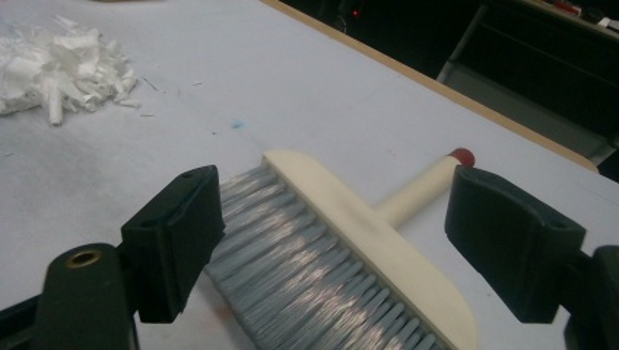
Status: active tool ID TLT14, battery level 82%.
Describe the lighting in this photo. Dim, with a cool tint
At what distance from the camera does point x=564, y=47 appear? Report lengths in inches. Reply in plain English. I'd say 49.9 in.
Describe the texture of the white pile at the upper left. Loose, crumpled and shredded-looking
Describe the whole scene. A wide brush with grey bristles and a cream handle lies on a pale tabletop between two dark gripper fingers. A pile of white scraps sits at the upper left. Beyond the table's tan edge, the background is dark, with part of another table or shelf at the upper right.
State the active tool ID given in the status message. The active tool ID is TLT14.
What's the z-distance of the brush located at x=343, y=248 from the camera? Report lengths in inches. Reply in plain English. The brush located at x=343, y=248 sits about 7.6 in away.
